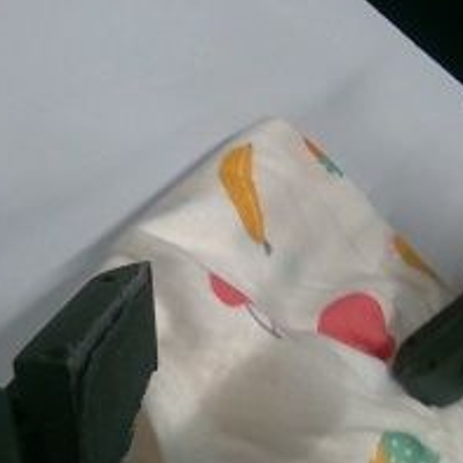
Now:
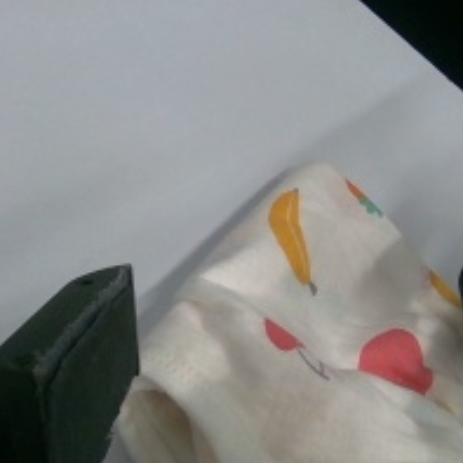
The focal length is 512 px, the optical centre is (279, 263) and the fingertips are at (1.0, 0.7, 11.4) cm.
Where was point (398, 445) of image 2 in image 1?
[356, 410]
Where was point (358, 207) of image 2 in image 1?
[317, 167]
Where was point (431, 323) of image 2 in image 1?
[395, 288]
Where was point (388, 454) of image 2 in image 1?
[346, 419]
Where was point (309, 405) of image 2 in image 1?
[258, 366]
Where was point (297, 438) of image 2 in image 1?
[244, 401]
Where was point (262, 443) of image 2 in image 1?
[203, 406]
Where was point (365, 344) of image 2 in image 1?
[324, 307]
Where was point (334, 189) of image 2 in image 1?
[292, 146]
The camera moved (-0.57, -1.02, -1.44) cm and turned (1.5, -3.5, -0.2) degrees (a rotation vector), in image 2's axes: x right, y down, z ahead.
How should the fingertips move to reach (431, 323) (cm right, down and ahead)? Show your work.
Match in image 1: (395, 288)
Lens distortion: small
Without the rotation = (395, 288) rotated by (-1.5, 3.5, 0.2) degrees = (428, 302)
Shift in y = 302 - 323 = -21 px
Pixels from centre = 302 - 263 = 39 px
Depth = (focal length * move down - pixels from centre * move ahead) / shift = (512 * (-1.02) - 39 * (-1.44)) / (-21) = (-522.24 - (-56.16)) / (-21) = -466.08 / (-21) = 22.2 cm
Right of the camera = (x - centre x) * depth / focal length = (431 - 279) * 22.2 / 512 = 6.6 cm
Down from the camera = (y - centre y) * depth / focal length = (323 - 263) * 22.2 / 512 = 2.6 cm
From the fingertips = (right, down, depth) - fingertips = (6.6, 2.6, 22.2) - (1.0, 0.7, 11.4) = (5.6, 1.9, 10.8) cm
Would closing now pinch that exact spot? no
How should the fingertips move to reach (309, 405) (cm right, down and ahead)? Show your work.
Match in image 1: (258, 366)
Lens distortion: small
Without the rotation = (258, 366) rotated by (-1.5, 3.5, 0.2) degrees = (289, 380)
Shift in y = 380 - 405 = -25 px
Pixels from centre = 380 - 263 = 117 px
Depth = (focal length * move down - pixels from centre * move ahead) / shift = (512 * (-1.02) - 117 * (-1.44)) / (-25) = (-522.24 - (-168.48)) / (-25) = -353.76 / (-25) = 14.2 cm
Right of the camera = (x - centre x) * depth / focal length = (309 - 279) * 14.2 / 512 = 0.8 cm
Down from the camera = (y - centre y) * depth / focal length = (405 - 263) * 14.2 / 512 = 3.9 cm
From the fingertips = (right, down, depth) - fingertips = (0.8, 3.9, 14.2) - (1.0, 0.7, 11.4) = (-0.2, 3.2, 2.8) cm
Would closing now pinch that exact spot? no
